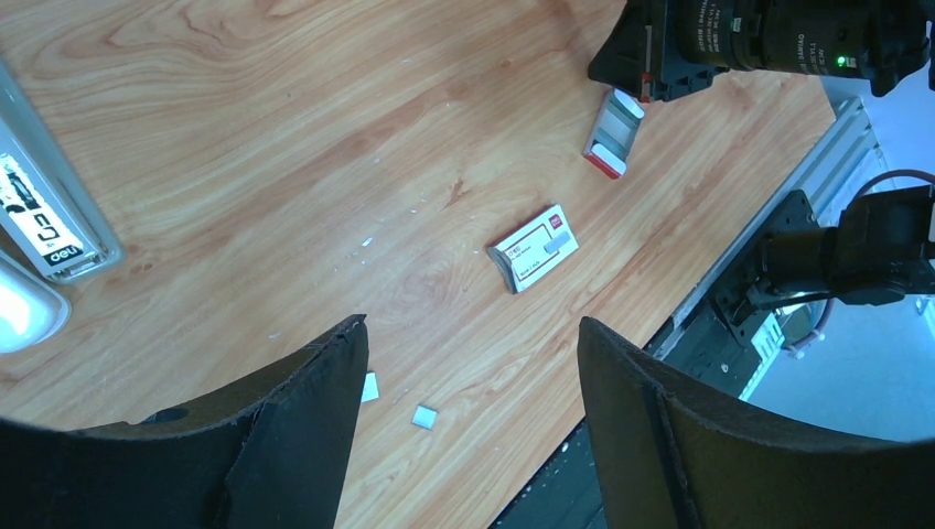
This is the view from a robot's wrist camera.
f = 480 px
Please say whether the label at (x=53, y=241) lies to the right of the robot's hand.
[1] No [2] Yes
1
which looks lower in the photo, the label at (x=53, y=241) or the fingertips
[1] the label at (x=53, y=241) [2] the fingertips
2
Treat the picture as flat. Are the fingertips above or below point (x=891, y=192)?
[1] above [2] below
2
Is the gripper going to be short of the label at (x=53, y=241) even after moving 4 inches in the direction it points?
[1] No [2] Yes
1
